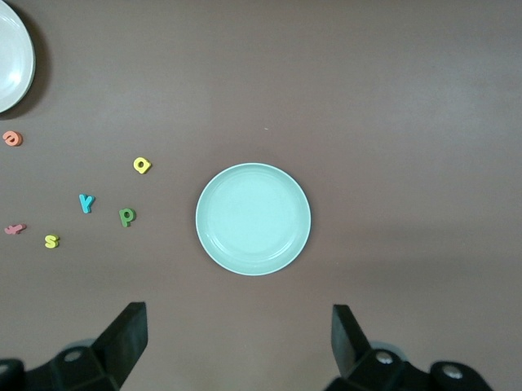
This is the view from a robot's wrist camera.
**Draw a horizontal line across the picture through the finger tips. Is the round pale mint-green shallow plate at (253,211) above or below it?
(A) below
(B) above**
B

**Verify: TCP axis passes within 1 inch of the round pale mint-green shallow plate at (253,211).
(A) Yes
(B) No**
A

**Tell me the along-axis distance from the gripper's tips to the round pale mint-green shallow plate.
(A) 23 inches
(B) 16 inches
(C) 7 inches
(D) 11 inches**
B

